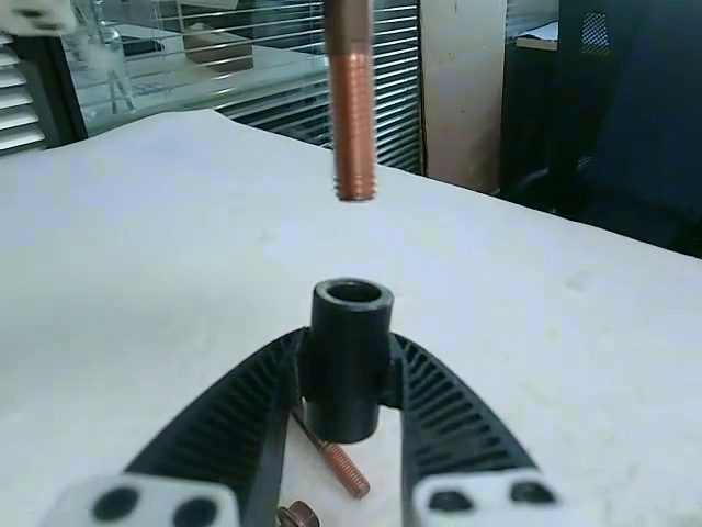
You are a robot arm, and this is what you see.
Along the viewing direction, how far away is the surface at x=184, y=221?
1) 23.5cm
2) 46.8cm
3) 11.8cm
2) 46.8cm
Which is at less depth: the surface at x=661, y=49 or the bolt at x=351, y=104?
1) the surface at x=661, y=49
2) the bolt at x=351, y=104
2) the bolt at x=351, y=104
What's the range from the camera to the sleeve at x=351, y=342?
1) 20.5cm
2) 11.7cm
2) 11.7cm
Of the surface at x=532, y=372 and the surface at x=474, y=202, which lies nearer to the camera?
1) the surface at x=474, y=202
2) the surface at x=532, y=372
2) the surface at x=532, y=372
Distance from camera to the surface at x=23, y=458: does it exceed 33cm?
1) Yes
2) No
2) No
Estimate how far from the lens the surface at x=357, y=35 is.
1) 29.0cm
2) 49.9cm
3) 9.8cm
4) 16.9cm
3) 9.8cm
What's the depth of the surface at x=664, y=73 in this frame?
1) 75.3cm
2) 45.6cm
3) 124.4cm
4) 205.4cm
2) 45.6cm
